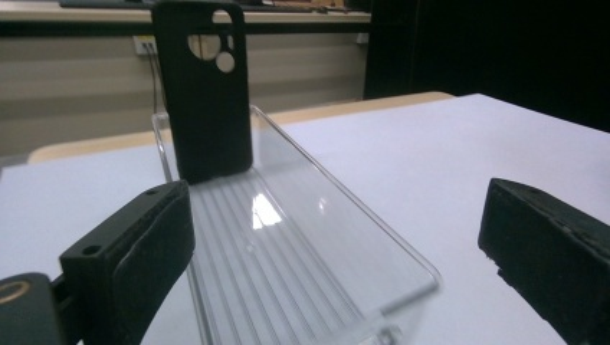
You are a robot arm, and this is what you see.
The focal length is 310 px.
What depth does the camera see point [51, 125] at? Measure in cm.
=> Looks like 122.9 centimetres.
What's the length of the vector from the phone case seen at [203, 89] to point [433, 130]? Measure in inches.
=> My estimate is 14.1 inches.
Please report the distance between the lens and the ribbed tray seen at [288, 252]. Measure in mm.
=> Depth: 249 millimetres.
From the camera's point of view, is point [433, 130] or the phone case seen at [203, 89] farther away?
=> My answer is point [433, 130].
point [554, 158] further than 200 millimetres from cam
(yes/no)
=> yes
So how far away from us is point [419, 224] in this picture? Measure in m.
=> It's roughly 0.284 metres from the lens.
